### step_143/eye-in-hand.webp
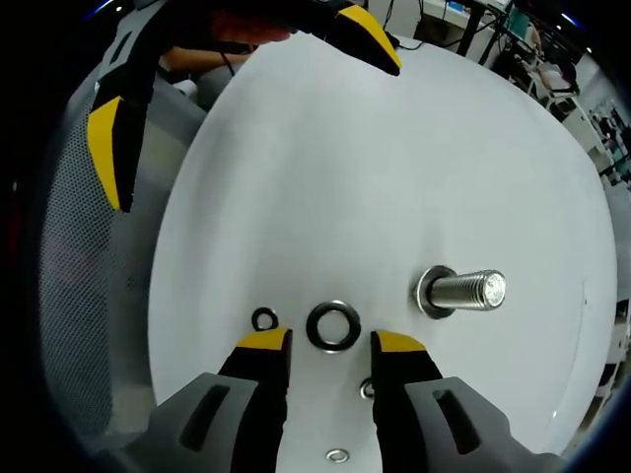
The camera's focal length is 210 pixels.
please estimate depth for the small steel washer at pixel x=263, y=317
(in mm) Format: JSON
{"answer_mm": 130}
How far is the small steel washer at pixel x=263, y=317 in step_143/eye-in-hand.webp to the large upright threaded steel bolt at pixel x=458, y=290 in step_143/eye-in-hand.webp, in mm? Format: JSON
{"answer_mm": 118}
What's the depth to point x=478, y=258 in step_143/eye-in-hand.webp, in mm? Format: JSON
{"answer_mm": 134}
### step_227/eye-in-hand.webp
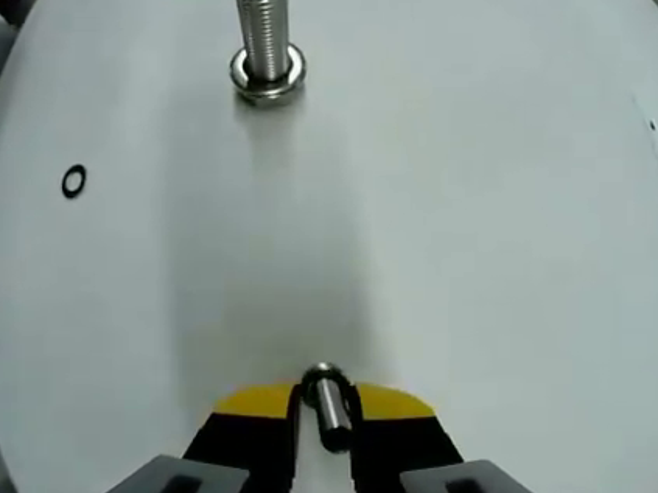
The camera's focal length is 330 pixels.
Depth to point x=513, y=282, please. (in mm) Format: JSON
{"answer_mm": 146}
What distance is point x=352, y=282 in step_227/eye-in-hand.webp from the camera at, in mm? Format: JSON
{"answer_mm": 139}
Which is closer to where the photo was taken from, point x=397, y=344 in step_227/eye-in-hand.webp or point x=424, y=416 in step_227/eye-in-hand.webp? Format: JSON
{"answer": "point x=424, y=416 in step_227/eye-in-hand.webp"}
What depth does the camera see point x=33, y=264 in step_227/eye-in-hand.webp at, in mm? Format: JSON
{"answer_mm": 125}
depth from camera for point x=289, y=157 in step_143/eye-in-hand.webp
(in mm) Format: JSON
{"answer_mm": 159}
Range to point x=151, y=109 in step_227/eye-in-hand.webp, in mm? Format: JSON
{"answer_mm": 144}
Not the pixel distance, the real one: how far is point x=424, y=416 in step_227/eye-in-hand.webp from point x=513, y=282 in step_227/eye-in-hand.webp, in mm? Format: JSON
{"answer_mm": 94}
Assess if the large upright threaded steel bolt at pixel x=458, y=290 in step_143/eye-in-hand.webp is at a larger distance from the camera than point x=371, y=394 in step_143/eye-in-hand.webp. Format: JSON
{"answer": false}
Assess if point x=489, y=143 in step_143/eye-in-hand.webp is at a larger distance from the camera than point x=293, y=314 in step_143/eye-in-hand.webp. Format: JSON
{"answer": true}
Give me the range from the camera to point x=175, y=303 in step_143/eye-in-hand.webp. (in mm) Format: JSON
{"answer_mm": 133}
